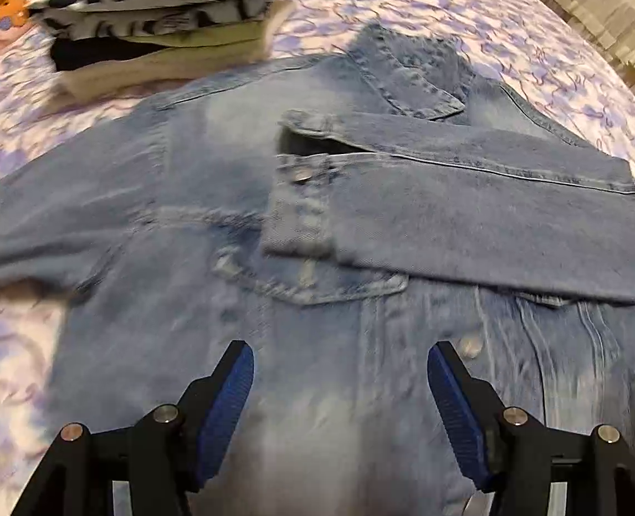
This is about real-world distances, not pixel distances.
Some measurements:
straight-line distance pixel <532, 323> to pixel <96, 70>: 53.9 cm.
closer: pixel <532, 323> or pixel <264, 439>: Pixel <264, 439>.
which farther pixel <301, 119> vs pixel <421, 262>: Pixel <301, 119>.
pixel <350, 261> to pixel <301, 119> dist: 13.8 cm.
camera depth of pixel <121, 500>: 14.2 cm.
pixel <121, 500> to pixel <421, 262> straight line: 25.7 cm.
